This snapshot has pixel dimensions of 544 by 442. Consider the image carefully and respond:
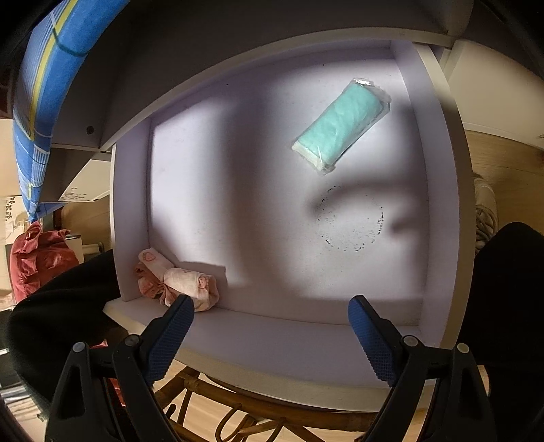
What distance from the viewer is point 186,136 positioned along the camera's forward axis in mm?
314

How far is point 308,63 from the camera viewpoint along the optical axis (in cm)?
22.1

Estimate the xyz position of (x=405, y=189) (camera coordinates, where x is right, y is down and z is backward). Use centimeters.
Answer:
(15.3, -5.2, -19.9)

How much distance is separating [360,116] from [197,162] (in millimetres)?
249

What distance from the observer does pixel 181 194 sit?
327mm

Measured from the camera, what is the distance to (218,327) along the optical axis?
0.256 metres

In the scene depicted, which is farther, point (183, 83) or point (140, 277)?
point (140, 277)

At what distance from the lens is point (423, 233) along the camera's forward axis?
19.5 centimetres

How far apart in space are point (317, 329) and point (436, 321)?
14.7 centimetres

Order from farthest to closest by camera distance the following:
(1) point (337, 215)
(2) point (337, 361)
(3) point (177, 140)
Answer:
(3) point (177, 140) → (1) point (337, 215) → (2) point (337, 361)

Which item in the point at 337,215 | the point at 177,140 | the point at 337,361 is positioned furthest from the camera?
the point at 177,140

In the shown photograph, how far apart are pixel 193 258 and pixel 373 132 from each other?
1.059ft

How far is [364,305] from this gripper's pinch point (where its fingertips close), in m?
0.057

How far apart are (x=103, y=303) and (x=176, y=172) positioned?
12.08 inches

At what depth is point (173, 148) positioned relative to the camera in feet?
1.082

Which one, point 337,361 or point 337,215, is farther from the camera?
point 337,215

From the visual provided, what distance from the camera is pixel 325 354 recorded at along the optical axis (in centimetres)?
18.7

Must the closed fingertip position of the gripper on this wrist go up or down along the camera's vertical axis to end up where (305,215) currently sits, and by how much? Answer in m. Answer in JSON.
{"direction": "up", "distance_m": 0.060}

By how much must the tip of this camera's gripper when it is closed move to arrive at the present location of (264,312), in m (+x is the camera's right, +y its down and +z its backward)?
(-0.010, 0.075, -0.156)

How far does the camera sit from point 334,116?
0.635ft

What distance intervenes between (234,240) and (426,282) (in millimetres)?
262

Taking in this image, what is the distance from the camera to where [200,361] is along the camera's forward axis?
19.6 centimetres

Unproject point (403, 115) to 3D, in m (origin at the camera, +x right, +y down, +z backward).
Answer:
(0.161, -0.145, -0.186)

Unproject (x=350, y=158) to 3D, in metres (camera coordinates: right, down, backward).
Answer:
(0.093, -0.089, -0.221)

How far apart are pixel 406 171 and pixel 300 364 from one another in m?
0.238

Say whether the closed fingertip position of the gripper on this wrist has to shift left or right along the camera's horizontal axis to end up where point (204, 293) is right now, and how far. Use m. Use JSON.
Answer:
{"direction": "left", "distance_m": 0.100}

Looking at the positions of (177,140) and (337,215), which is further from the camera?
(177,140)
